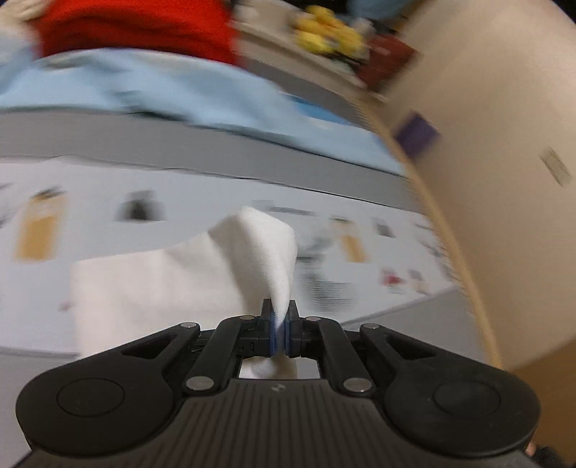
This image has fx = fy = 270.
1. ok so the spot at pixel (460, 418) and the spot at pixel (505, 274), which one is further away from the camera in this shot
Looks like the spot at pixel (505, 274).
2. please estimate depth for the spot at pixel (397, 115)
(in inches)
50.4 in or so.
3. The spot at pixel (165, 164) — depth, in inches?
17.5 in from the camera.
4. Give the depth of the spot at pixel (338, 237) relative to the camera. (in inches)
About 22.8 in from the camera.
